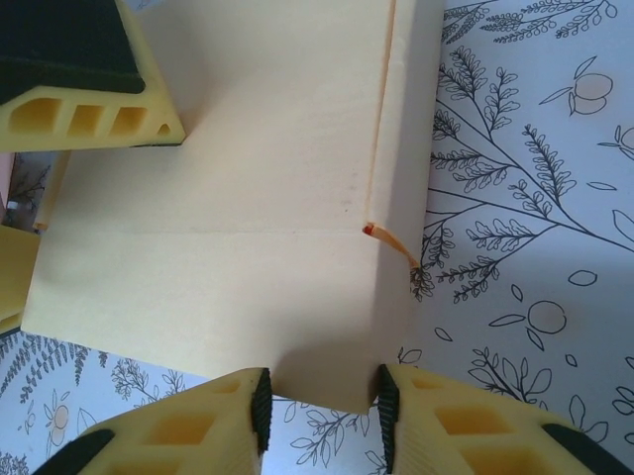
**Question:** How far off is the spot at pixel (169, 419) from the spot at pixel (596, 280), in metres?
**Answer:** Close to 0.106 m.

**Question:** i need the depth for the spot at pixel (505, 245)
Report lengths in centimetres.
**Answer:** Roughly 11.3 cm from the viewpoint.

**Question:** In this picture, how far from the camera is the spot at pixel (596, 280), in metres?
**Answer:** It's about 0.100 m away.

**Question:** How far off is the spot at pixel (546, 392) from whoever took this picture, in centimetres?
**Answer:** I'd estimate 9.9 cm.

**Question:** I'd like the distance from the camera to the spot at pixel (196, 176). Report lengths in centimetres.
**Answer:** Roughly 12.3 cm.

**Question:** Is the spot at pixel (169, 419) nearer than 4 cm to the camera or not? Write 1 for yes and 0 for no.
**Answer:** 0

